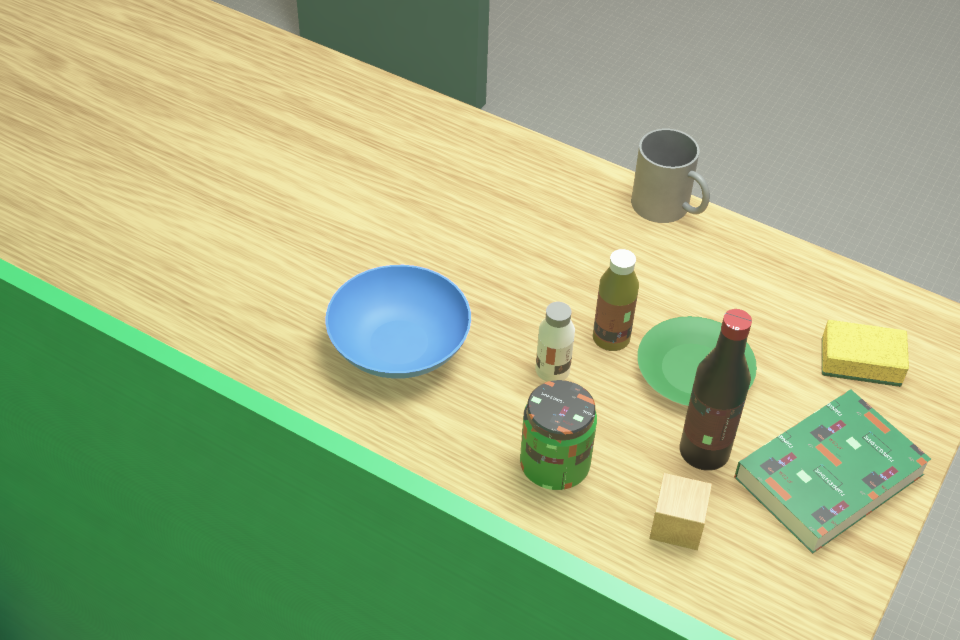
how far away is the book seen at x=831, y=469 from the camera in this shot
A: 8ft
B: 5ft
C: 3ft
B: 5ft
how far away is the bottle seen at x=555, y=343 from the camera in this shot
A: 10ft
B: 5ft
B: 5ft
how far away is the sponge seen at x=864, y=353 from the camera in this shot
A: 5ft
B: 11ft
A: 5ft
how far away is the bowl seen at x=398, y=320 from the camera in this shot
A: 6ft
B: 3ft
A: 6ft
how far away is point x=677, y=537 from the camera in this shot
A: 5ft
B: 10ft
A: 5ft
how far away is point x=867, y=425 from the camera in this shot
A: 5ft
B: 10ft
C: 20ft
A: 5ft
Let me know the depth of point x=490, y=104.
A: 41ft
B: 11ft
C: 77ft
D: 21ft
B: 11ft
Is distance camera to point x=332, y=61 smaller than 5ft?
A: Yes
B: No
B: No
